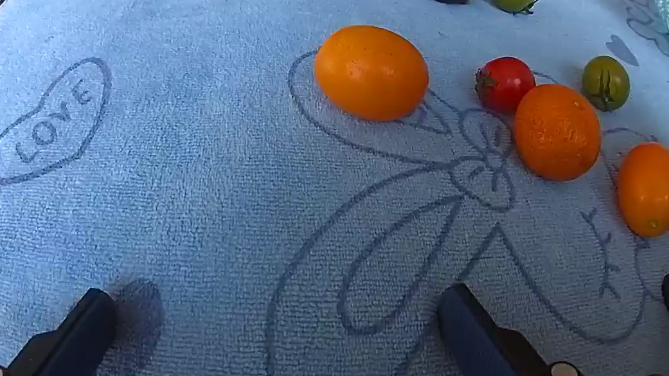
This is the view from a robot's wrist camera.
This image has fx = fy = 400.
Question: If the green tomato seen at 606,83 stays put and the red tomato seen at 503,80 is nudged sideways toward it, is the red tomato seen at 503,80 nudged left or right?
Answer: Right

Question: If you cut the photo vertically between the green tomato seen at 606,83 and the red tomato seen at 503,80, would the red tomato seen at 503,80 be on the left-hand piece?
Answer: Yes

Question: If a printed copy of the photo were rotated by 180 degrees once, where would the blue towel seen at 135,132 be, left or right?
Answer: Right

Question: Compared with panning left, does panning the camera right carry less or more chance of the blue towel seen at 135,132 blocking the middle of the view?
Answer: Less

